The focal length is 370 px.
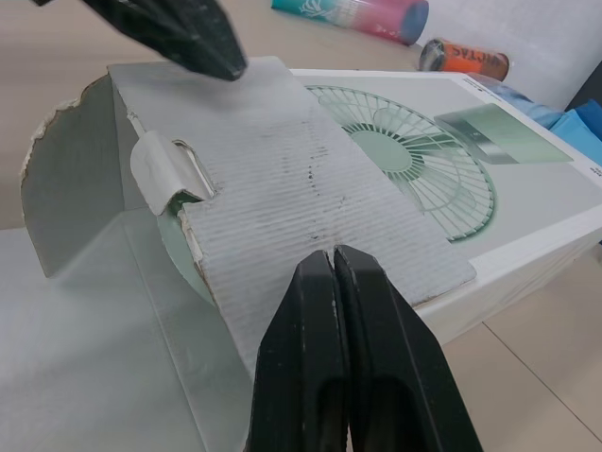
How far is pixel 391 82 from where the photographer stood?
0.739ft

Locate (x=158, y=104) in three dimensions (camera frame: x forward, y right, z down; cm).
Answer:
(13.9, -5.4, -4.6)

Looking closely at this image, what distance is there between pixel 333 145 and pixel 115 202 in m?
0.112

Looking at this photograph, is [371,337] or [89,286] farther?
[89,286]

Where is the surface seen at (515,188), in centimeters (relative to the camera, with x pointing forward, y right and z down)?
(17.1, 9.9, -1.7)

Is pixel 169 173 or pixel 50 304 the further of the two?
pixel 50 304

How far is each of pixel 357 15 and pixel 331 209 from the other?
0.529m

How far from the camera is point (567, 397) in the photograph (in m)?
0.205

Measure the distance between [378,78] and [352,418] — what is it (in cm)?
20.8

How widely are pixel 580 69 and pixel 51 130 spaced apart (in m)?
0.722

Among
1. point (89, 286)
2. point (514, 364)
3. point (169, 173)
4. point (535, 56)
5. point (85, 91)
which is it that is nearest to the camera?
point (169, 173)

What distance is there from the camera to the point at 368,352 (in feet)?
0.204

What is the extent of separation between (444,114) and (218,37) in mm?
136

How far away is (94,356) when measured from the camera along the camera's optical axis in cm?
15.8

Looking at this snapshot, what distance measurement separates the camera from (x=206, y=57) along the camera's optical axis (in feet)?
0.418

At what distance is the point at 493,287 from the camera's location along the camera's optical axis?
13.7 centimetres

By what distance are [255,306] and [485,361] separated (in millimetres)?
170

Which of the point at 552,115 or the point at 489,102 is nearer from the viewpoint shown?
the point at 489,102

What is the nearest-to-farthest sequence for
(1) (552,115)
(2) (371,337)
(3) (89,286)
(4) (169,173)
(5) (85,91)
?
(2) (371,337) → (4) (169,173) → (5) (85,91) → (3) (89,286) → (1) (552,115)

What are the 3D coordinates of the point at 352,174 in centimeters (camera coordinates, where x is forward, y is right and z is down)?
(13.9, 1.9, -1.9)

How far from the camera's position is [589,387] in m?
0.214

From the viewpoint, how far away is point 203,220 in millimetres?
109

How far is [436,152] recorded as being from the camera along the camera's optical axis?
17.6 centimetres
